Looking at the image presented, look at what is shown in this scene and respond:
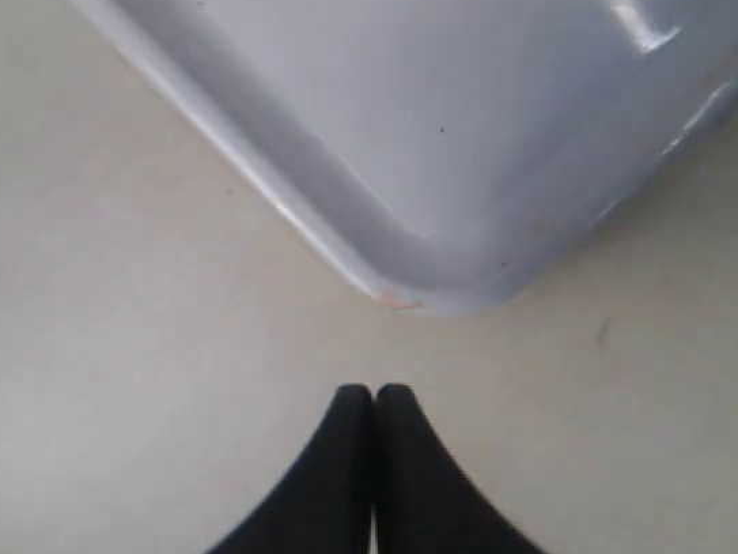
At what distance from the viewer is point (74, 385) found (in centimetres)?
17.8

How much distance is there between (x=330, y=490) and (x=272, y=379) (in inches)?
3.80

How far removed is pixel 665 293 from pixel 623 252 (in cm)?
1.5

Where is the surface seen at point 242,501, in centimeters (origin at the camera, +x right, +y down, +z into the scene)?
(-3.4, 6.1, 18.4)

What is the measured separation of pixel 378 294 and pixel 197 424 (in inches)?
2.39

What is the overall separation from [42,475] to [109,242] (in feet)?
0.220

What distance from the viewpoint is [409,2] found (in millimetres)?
153

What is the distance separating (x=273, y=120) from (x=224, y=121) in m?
0.012

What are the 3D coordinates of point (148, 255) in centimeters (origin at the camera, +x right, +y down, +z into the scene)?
(-5.6, -0.6, 17.0)

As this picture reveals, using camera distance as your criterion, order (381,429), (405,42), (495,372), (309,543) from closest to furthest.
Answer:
1. (309,543)
2. (381,429)
3. (405,42)
4. (495,372)

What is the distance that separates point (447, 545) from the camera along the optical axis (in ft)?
0.233

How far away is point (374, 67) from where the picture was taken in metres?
0.156

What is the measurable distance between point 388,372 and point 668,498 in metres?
0.083

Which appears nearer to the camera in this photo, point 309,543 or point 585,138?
point 309,543

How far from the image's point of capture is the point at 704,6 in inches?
5.94

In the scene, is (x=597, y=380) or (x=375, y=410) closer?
(x=375, y=410)

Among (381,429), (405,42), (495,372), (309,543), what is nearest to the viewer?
(309,543)

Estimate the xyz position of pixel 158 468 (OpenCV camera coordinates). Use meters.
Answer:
(-0.057, 0.051, 0.183)

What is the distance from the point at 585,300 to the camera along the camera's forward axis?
6.70 inches

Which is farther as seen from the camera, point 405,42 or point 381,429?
point 405,42

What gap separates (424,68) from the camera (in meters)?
0.156

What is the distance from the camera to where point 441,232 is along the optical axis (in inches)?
6.42

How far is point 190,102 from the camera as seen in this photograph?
0.510 ft
